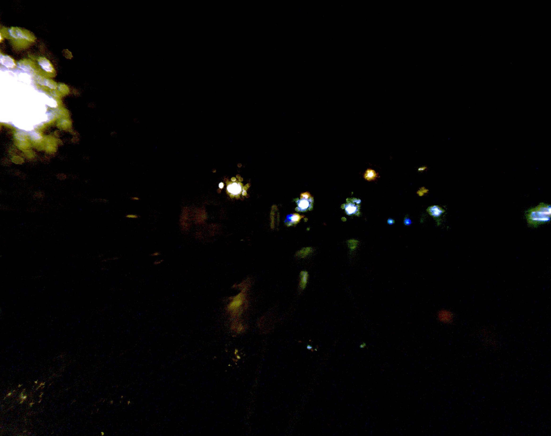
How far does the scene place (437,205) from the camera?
113 ft

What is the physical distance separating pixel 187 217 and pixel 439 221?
1522 inches

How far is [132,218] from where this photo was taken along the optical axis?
9407 millimetres

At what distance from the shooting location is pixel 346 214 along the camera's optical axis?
166ft

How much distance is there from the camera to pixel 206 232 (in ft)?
45.5

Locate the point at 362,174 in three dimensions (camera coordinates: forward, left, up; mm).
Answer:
(46208, -17970, 9039)

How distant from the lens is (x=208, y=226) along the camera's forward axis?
45.8ft

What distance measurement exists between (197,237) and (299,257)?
6.55m

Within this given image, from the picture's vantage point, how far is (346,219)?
50.5m

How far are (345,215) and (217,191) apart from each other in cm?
4111

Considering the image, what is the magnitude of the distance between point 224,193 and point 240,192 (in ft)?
6.68

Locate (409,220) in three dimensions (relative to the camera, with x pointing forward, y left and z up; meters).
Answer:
(37.30, -22.32, -0.52)

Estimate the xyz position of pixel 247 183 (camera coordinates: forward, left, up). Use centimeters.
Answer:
(1807, 247, 288)

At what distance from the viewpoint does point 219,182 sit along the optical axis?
49.9 feet

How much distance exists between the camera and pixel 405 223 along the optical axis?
38.1 metres

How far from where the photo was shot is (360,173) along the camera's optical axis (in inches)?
1842
